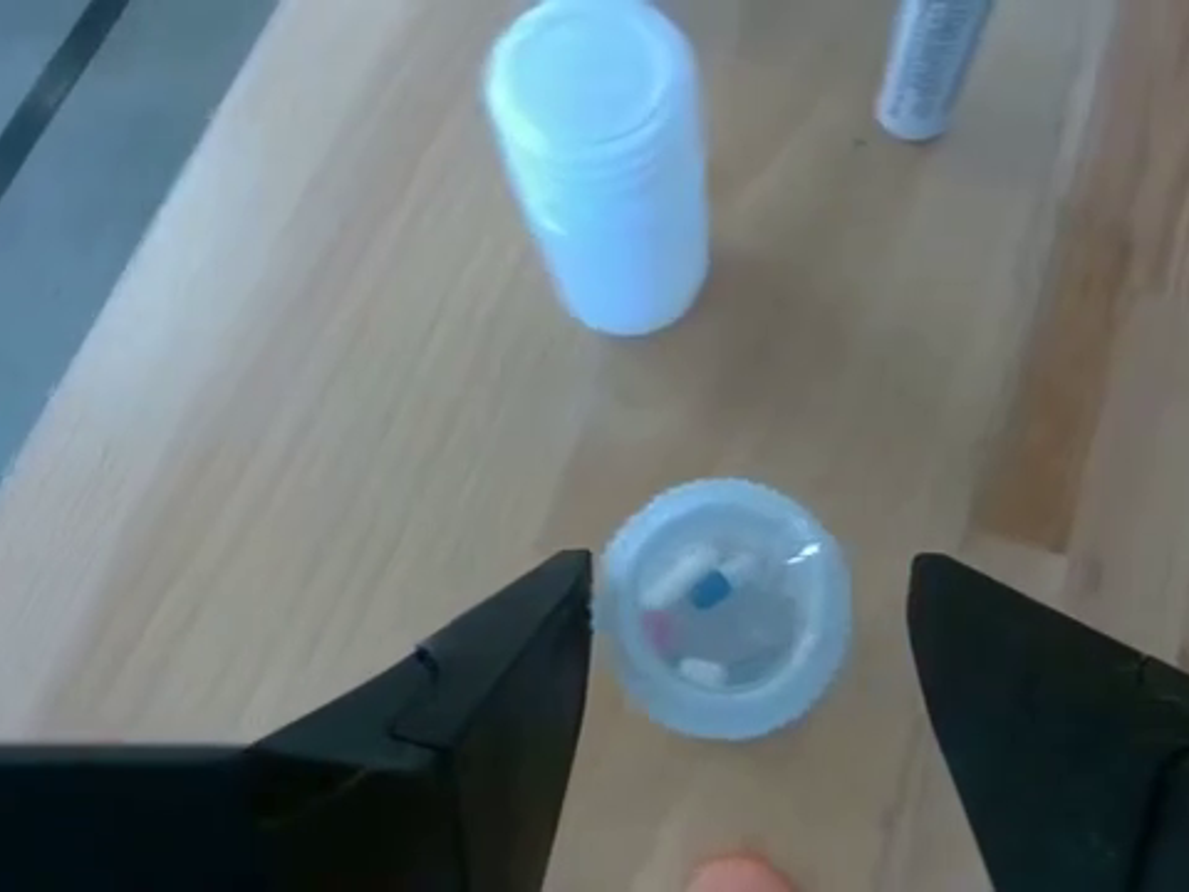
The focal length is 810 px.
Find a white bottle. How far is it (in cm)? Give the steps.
Pixel: (922, 65)
Endpoints: (890, 51), (965, 76)
Apparent size = sqrt((965 - 890)**2 + (76 - 51)**2) = 79 px
Actual size ~ 1.7 cm
Distance = focal length * actual size / apparent size = 810 * 1.7 / 79 = 17.4 cm
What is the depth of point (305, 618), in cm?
16.1
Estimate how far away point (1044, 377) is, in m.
0.321
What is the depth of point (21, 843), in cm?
3.4
